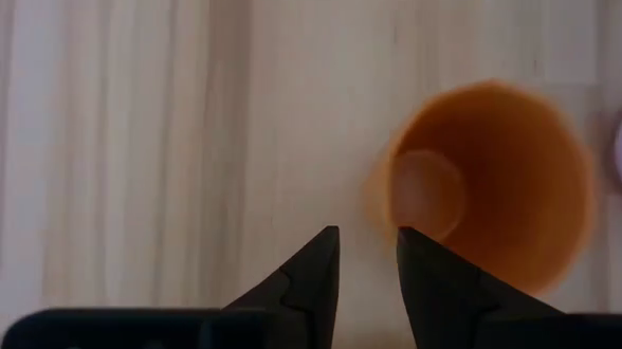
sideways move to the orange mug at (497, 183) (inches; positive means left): -3.1
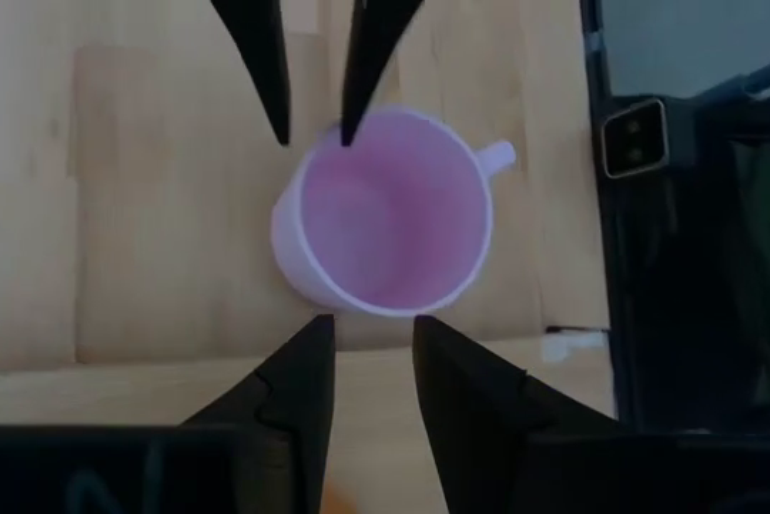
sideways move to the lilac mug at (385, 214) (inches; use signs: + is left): -0.7
